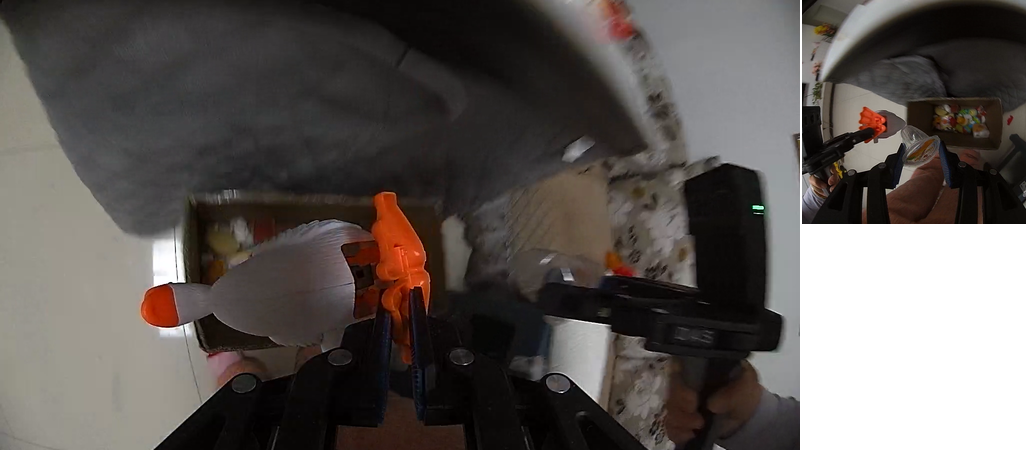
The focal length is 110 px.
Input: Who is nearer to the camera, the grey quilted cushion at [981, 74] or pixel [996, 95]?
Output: I'd say the grey quilted cushion at [981, 74].
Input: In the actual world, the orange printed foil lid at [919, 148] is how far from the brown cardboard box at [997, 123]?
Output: I get 16.0 inches.
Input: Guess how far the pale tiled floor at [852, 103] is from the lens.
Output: 56.5 inches, roughly.
